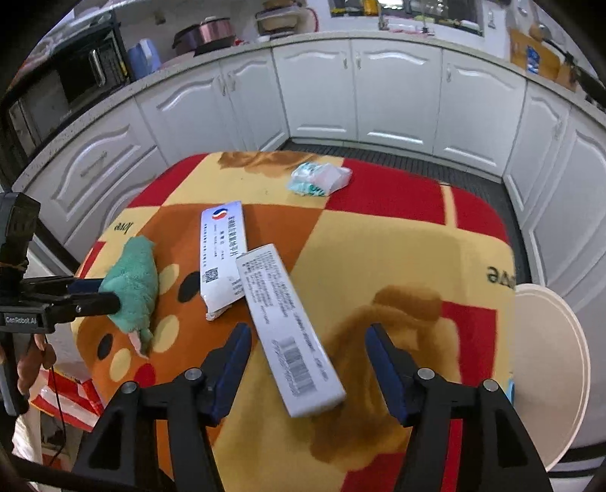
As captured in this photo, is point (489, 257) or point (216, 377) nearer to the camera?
point (216, 377)

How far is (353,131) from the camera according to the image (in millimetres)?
1188

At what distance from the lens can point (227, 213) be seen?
0.225 m

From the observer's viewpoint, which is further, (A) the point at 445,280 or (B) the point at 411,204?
(B) the point at 411,204

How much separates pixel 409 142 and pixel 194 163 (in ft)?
3.884

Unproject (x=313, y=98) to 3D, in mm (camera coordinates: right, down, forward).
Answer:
(51, -983, 1084)

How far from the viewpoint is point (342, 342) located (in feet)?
0.507

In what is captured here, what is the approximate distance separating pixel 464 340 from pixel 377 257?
0.100m

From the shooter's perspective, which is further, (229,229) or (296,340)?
(229,229)

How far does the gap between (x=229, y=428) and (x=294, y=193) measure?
23.7 centimetres

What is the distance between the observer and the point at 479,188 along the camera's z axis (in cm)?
94.9

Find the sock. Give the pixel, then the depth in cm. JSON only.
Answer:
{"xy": [132, 284], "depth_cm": 16.4}

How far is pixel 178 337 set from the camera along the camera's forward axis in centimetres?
17.3

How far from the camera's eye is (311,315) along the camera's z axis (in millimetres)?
170

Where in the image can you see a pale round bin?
[548, 371]

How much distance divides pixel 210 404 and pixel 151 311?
163 mm

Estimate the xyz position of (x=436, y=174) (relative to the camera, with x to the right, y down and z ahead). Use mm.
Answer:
(715, -514, 1050)

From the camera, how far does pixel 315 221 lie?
224 millimetres

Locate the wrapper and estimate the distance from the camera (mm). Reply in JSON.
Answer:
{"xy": [320, 177], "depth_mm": 223}

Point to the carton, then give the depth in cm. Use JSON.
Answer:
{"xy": [224, 257], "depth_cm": 18.9}

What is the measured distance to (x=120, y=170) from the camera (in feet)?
1.670
